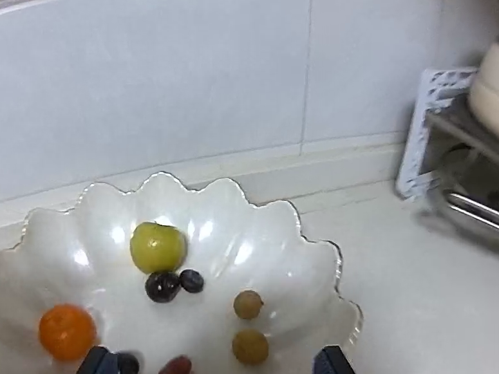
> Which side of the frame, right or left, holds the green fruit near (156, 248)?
left
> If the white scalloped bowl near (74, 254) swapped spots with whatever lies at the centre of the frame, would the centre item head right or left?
left
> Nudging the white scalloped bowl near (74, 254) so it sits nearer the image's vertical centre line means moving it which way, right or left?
right
